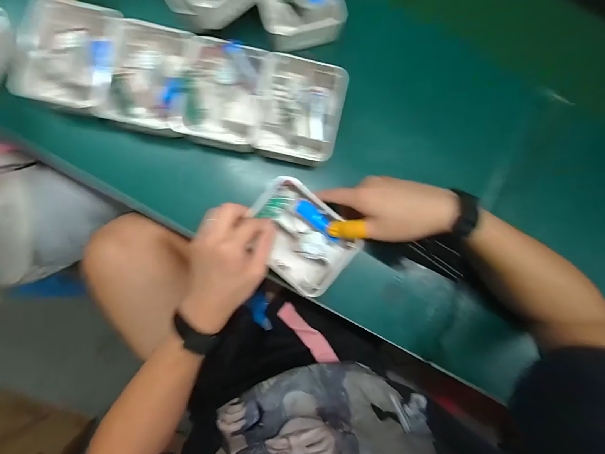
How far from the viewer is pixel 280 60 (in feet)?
1.18

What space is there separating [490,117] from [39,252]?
81.3 cm

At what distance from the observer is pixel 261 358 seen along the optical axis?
489mm

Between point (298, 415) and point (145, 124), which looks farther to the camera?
point (298, 415)

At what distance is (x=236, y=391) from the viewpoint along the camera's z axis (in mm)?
458

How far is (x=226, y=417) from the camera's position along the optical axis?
16.89 inches

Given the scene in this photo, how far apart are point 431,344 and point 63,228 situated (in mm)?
658

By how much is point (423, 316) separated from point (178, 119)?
427 mm

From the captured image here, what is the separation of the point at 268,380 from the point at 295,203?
0.954ft

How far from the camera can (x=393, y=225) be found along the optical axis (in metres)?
0.31

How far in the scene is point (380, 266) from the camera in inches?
16.16

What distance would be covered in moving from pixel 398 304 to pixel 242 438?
0.28 m

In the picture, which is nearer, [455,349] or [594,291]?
[594,291]

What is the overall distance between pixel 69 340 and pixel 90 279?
97.7cm

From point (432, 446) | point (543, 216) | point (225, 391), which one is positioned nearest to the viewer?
point (432, 446)

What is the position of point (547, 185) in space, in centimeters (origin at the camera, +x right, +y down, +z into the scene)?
(31.0, -5.3, 36.9)

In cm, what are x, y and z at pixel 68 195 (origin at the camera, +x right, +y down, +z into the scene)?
(-44.5, -6.0, 52.4)

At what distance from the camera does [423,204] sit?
0.29m

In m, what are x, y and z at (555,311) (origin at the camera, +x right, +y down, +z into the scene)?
(0.272, 0.091, 0.318)

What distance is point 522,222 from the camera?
46.2 centimetres

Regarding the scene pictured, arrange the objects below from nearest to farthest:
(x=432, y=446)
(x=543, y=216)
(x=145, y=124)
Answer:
(x=432, y=446) < (x=145, y=124) < (x=543, y=216)

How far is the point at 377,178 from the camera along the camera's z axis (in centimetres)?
32.2

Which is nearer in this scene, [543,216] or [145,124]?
[145,124]
